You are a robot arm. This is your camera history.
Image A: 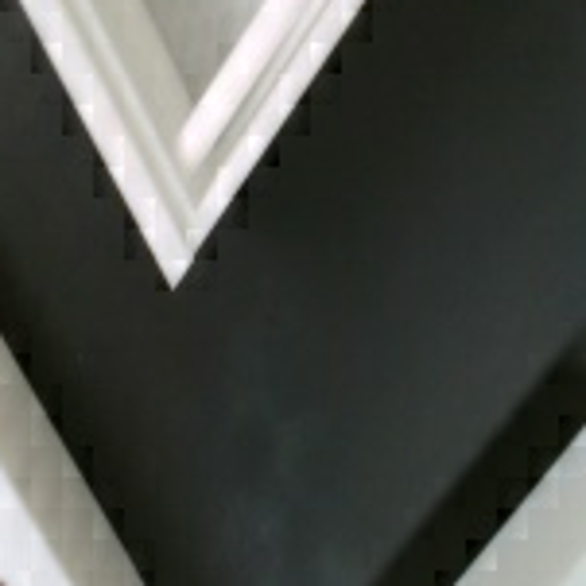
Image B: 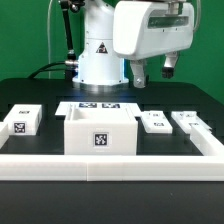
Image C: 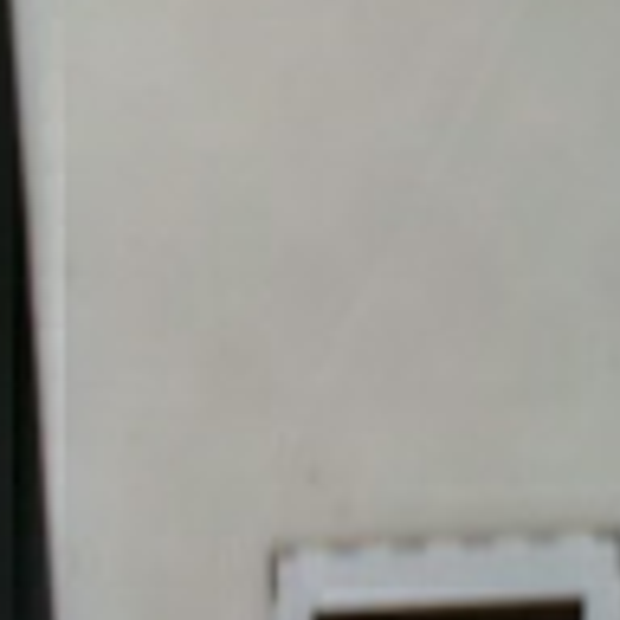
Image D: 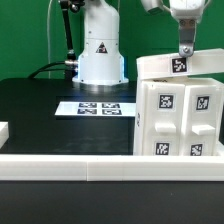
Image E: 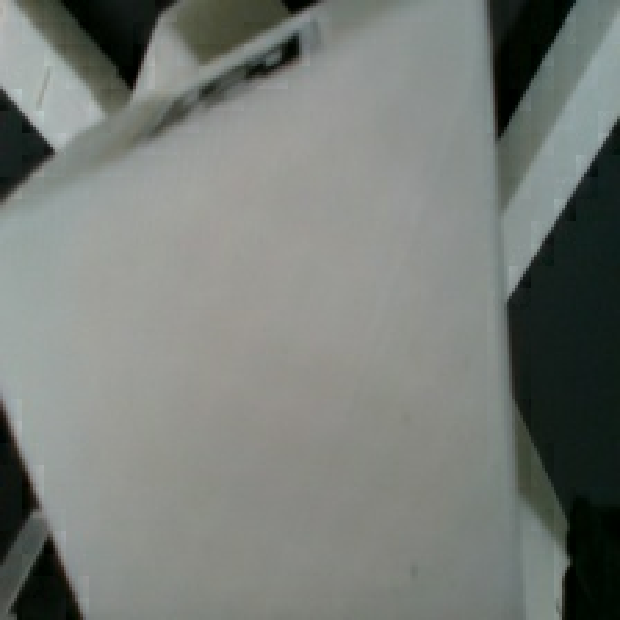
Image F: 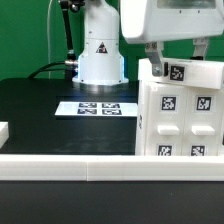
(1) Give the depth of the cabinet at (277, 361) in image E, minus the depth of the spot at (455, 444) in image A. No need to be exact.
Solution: -0.16 meters
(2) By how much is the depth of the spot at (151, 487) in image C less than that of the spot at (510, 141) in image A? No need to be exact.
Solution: 0.13 meters
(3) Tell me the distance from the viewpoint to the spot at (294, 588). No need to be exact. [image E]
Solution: 0.06 meters
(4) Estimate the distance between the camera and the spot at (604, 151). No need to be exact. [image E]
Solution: 0.22 meters
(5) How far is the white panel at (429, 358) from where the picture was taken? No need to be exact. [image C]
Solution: 0.07 meters
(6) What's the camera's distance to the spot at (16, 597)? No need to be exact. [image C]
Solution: 0.28 meters
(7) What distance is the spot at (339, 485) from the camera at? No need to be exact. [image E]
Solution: 0.06 meters
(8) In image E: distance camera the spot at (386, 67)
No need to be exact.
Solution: 0.05 meters
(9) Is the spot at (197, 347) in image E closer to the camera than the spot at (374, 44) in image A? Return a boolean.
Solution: true
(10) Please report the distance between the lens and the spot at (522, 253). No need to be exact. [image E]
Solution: 0.20 meters
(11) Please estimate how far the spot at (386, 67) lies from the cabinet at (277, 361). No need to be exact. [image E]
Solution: 0.02 meters
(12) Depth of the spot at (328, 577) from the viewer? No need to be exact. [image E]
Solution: 0.06 meters
